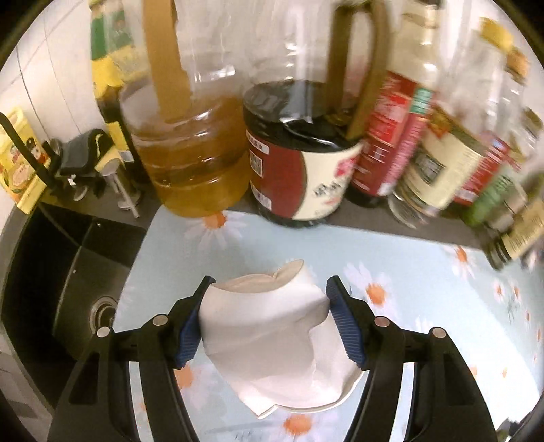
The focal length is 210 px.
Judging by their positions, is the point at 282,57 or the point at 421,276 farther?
the point at 421,276

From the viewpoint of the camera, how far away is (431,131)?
12.5cm

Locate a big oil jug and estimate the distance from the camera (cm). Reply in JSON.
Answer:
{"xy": [190, 146], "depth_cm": 15.1}

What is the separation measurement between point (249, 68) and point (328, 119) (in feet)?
0.244

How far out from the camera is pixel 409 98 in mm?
109

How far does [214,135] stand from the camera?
0.498 feet

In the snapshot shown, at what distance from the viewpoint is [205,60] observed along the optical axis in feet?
0.349

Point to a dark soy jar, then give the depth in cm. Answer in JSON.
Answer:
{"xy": [299, 163], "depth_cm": 13.8}

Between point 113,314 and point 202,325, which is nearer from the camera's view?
point 202,325

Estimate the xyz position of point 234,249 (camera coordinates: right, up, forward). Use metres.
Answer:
(-0.036, -0.021, 0.195)

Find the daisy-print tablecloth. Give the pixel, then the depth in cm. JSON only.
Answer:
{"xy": [425, 289], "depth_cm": 16.9}

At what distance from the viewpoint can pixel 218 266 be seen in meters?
0.186

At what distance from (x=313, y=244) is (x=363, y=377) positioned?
134 millimetres

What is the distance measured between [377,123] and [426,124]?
0.045 m

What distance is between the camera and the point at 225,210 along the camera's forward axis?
219mm

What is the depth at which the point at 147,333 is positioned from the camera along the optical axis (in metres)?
0.062

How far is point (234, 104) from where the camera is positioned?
0.465 ft

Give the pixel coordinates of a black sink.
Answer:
(68, 279)

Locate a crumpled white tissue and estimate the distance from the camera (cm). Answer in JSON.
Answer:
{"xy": [272, 340], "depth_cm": 8.0}

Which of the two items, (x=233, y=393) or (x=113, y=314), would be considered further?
(x=113, y=314)

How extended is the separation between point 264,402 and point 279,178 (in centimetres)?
14.8

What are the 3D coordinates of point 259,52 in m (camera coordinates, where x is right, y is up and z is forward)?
(-0.010, 0.130, 0.115)
